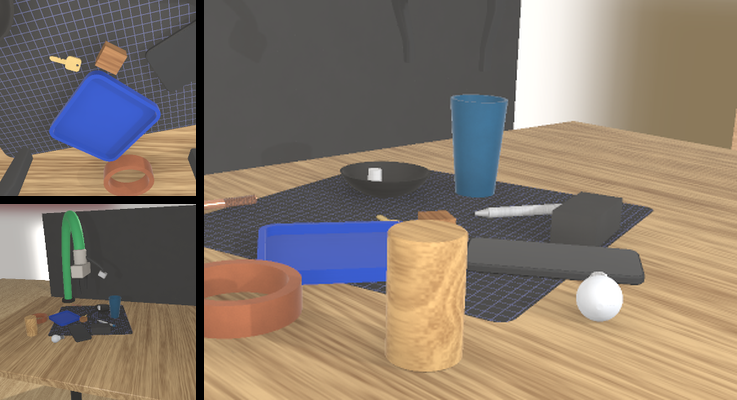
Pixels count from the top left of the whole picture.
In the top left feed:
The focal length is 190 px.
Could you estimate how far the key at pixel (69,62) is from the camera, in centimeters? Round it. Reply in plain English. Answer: Estimated at 26 centimeters.
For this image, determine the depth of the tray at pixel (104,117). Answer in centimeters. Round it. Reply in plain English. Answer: About 32 centimeters from the camera.
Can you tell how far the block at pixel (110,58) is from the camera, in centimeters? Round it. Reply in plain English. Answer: About 24 centimeters from the camera.
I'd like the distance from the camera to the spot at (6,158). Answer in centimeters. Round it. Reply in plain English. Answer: Depth: 39 centimeters.
